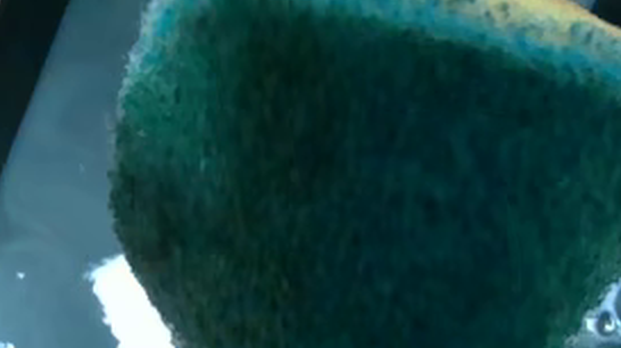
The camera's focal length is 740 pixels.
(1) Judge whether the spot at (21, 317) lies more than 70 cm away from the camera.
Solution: No.
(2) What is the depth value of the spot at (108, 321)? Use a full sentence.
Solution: The spot at (108, 321) sits 28.3 cm from the camera.
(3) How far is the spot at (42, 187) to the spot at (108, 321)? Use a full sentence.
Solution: The Euclidean distance from the spot at (42, 187) to the spot at (108, 321) measures 5.6 cm.
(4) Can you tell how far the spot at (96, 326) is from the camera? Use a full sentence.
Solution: Judging by eye, the spot at (96, 326) is 28.4 cm from the camera.
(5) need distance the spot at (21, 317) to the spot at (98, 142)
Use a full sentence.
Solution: The real-world distance between the spot at (21, 317) and the spot at (98, 142) is approximately 7.3 cm.
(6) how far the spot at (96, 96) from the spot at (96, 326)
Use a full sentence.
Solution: Between the spot at (96, 96) and the spot at (96, 326), the distance is 8.6 cm.
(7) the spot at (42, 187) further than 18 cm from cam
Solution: Yes.
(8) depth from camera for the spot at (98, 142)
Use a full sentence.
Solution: The range from the camera to the spot at (98, 142) is 26.9 cm.
